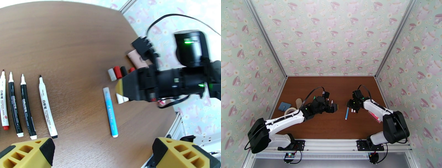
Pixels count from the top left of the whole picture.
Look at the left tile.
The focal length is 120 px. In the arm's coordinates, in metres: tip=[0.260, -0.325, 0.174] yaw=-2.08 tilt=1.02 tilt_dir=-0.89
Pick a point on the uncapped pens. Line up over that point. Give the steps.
Uncapped pens: at (28, 110)
Spot straight below the gripper: (64, 138)
Gap right in the image ≈ -0.083 m
Gap up in the image ≈ 0.043 m
Image right, in the arm's axes = (cos(yaw), sin(yaw)) = (cos(-2.08), sin(-2.08)) = (-0.487, -0.873)
Image up, in the arm's axes = (-sin(yaw), cos(yaw)) = (0.873, -0.487)
Move = gap right × image right + gap up × image up = -0.083 × (-0.487, -0.873) + 0.043 × (0.873, -0.487) = (0.078, 0.052) m
Target = tip + move = (0.260, -0.325) + (0.078, 0.052) = (0.338, -0.273) m
Length of the move = √(0.078² + 0.052²) = 0.094 m
Lined up to begin with (within 0.02 m)? 0.094 ≥ 0.02, so no
